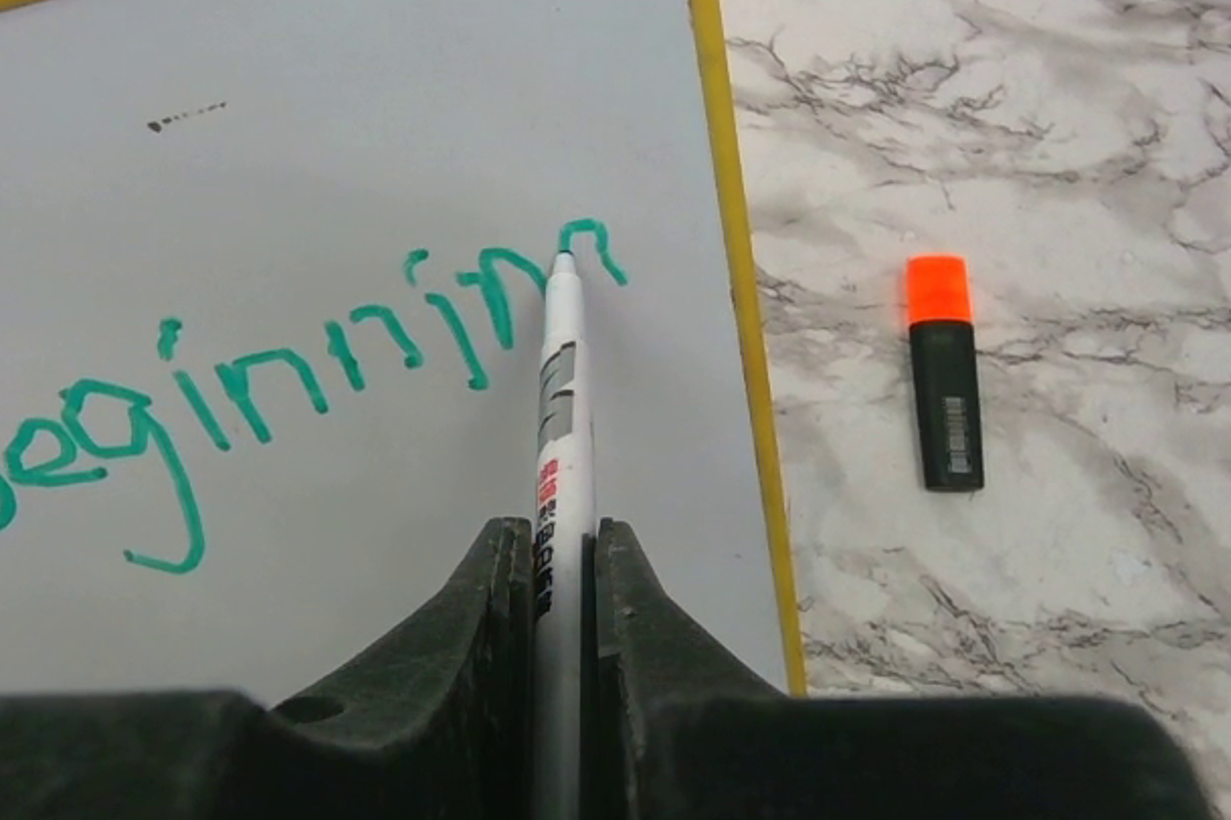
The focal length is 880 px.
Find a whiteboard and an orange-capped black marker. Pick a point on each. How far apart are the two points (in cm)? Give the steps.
Whiteboard: at (85, 190), depth ≈ 16.5 cm
Orange-capped black marker: at (936, 281), depth ≈ 38.6 cm
Offset across the image ≈ 24.6 cm
Depth offset = 38.6 - 16.5 = 22.1 cm
Straight-line distance = √(offset across the image² + depth offset²) = √(24.6² + 22.1²) = 33.1 cm
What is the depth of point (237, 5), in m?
0.15
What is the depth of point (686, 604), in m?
0.26
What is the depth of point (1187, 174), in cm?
42.4
